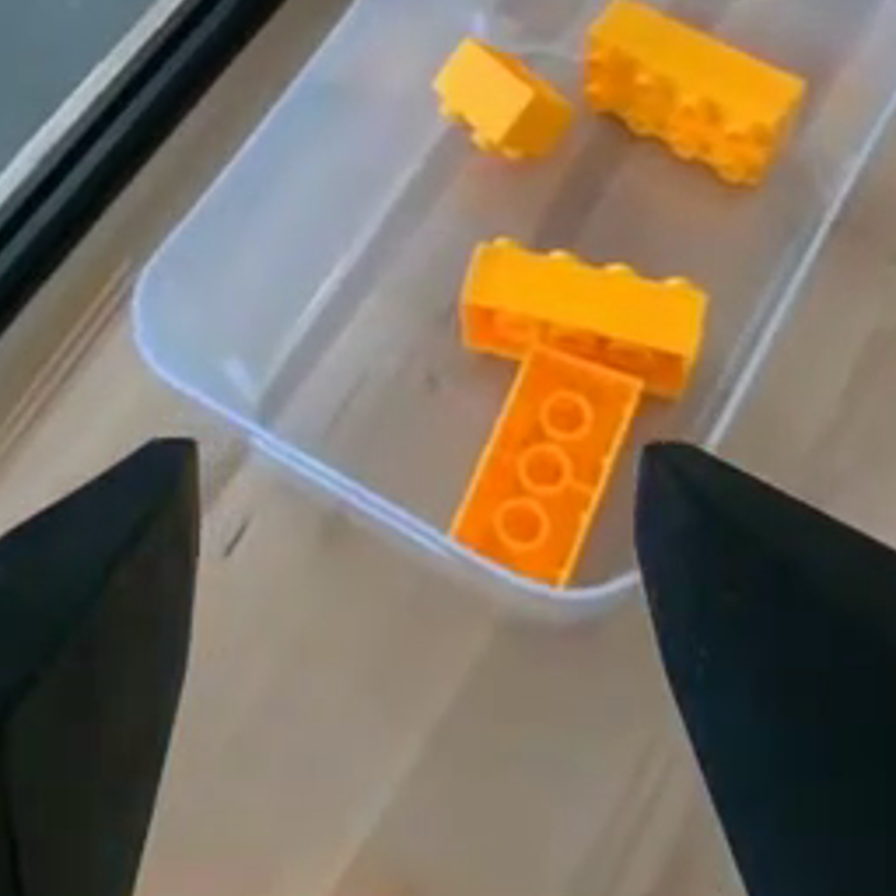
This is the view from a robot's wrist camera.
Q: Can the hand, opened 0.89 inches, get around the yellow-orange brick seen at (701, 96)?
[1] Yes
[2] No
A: [2] No
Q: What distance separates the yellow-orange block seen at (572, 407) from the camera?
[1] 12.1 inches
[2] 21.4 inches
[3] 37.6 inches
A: [1] 12.1 inches
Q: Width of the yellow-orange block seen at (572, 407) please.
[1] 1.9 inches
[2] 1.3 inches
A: [2] 1.3 inches
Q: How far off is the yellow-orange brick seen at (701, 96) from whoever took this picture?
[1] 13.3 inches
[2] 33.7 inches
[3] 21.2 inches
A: [1] 13.3 inches
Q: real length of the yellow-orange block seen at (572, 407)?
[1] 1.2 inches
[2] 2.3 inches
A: [2] 2.3 inches
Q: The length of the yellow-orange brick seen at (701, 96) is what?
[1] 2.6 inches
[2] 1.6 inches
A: [1] 2.6 inches
